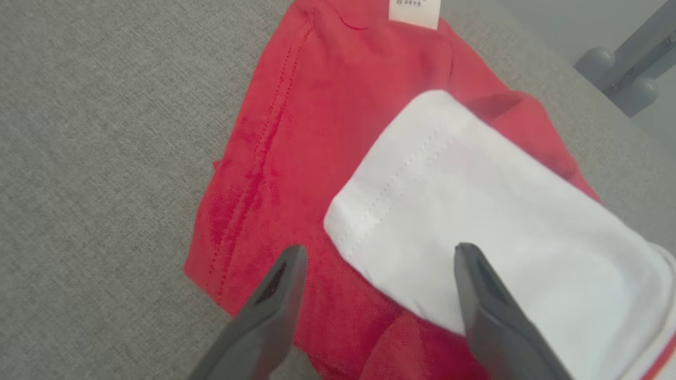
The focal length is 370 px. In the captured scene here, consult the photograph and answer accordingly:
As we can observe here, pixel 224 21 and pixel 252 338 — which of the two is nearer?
pixel 252 338

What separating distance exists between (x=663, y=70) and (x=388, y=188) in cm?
53.9

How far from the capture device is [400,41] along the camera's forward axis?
0.18m

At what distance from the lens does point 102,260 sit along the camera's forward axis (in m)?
0.15

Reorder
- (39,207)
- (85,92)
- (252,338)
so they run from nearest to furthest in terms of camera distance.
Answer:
(252,338) < (39,207) < (85,92)

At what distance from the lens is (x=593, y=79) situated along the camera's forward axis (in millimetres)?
493

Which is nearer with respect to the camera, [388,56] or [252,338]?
[252,338]

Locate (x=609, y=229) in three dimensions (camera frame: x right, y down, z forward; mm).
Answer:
(78, 11, 96)

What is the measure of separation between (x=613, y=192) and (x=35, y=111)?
0.993 feet

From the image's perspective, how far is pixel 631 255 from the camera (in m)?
0.09

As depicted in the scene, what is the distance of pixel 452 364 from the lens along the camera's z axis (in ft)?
0.34

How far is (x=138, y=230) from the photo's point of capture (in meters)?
0.16

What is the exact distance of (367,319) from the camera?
12.3 centimetres

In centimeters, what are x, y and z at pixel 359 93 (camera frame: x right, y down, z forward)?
(1.0, -4.3, 16.7)

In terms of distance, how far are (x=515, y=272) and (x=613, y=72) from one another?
535mm

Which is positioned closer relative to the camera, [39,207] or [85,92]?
[39,207]

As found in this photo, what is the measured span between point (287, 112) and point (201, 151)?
0.139 feet

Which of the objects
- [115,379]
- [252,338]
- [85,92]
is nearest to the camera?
[252,338]

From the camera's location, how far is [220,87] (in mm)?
188

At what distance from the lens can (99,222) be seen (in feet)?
0.51

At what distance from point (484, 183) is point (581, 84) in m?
0.21

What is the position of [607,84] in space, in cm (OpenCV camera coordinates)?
(38.3, -15.2, 49.3)

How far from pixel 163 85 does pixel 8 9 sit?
8.8 cm
